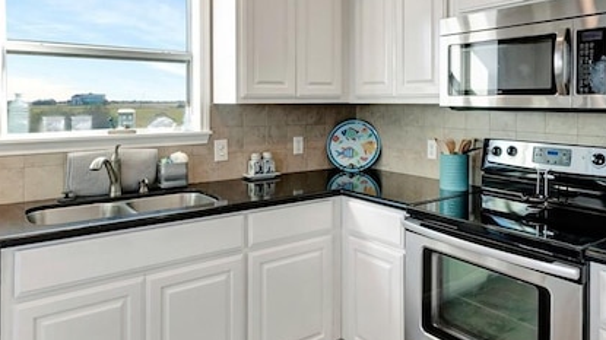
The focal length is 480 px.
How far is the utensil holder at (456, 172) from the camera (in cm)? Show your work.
Opposite edges: (454, 153), (454, 192)
True size ~ 19.8 cm
Size in pixels = 192 - 153 = 39 px
Distance from the camera = focal length * true size / size in pixels = 480 * 19.8 / 39 = 243.7 cm
